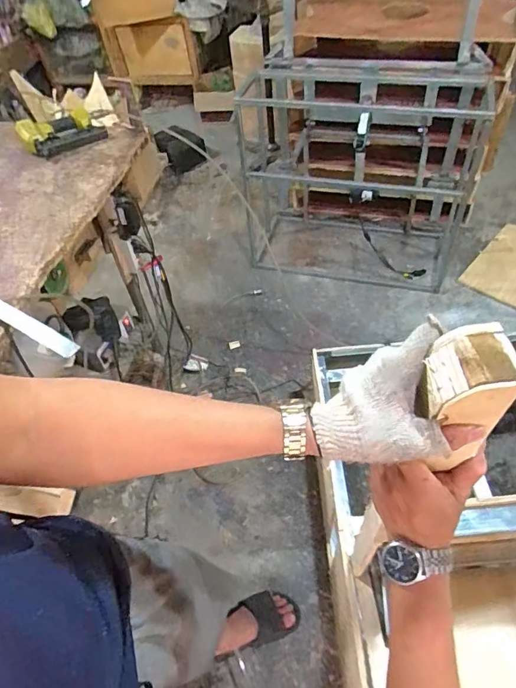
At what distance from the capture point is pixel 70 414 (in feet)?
1.149

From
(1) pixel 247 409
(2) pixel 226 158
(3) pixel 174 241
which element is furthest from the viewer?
(2) pixel 226 158

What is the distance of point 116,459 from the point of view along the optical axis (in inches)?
14.21

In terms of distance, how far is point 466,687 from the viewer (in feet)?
2.466

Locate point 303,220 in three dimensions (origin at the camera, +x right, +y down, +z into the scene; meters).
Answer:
(0.194, -0.530, 1.976)

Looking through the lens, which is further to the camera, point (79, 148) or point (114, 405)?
point (79, 148)

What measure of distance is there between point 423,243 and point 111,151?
4.110 ft

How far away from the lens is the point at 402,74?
142.3cm

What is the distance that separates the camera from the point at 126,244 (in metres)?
1.284

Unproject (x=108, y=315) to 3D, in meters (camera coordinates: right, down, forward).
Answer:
(-0.454, -0.085, 1.397)

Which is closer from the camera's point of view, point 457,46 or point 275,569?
point 275,569

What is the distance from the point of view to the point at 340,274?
1792mm

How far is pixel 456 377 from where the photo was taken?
1.054 ft

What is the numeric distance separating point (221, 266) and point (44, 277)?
1.058 metres

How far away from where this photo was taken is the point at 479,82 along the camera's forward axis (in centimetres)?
140.2

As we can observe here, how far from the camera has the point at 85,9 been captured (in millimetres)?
2195

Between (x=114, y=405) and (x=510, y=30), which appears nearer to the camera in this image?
(x=114, y=405)

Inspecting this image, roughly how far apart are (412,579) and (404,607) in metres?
0.028

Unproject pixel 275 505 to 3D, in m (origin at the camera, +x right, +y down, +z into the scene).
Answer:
(0.050, 0.467, 1.324)

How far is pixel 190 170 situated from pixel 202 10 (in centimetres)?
68.2

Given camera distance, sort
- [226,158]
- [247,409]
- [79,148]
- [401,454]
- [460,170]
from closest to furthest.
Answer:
[401,454], [247,409], [79,148], [460,170], [226,158]

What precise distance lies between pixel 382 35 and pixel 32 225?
1223 mm

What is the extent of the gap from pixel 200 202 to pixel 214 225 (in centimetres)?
18.7
